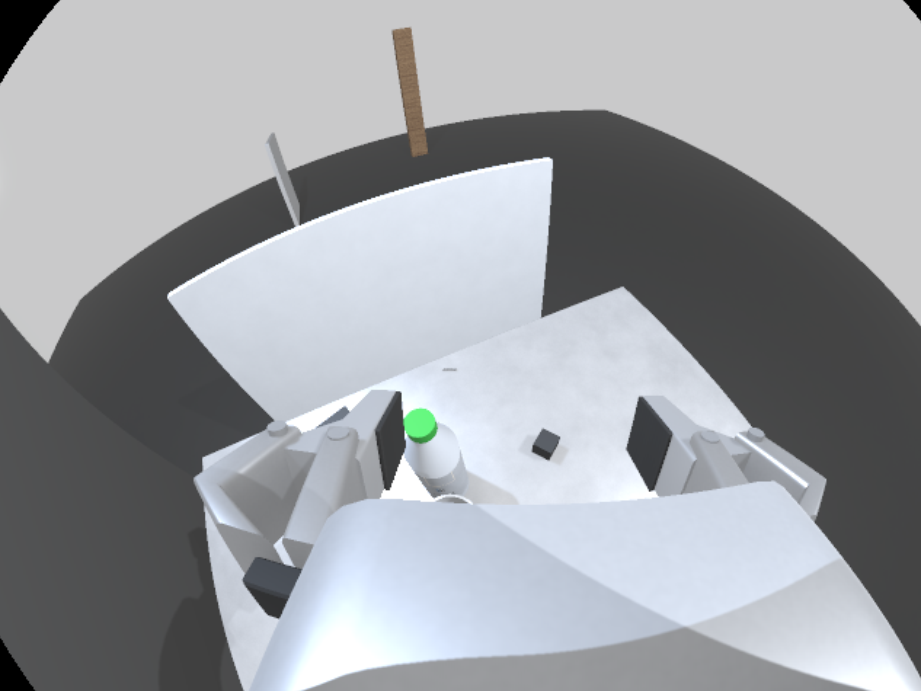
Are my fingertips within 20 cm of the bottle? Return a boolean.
false
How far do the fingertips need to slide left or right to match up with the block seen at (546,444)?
right: 6.9 cm
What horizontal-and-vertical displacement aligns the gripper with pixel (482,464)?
left: 1.7 cm; down: 25.0 cm
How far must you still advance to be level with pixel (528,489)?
27.3 cm
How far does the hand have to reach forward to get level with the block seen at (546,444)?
30.3 cm
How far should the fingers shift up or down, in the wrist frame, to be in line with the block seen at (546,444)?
down: 21.4 cm
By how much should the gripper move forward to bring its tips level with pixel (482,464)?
30.6 cm
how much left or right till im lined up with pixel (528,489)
right: 4.6 cm
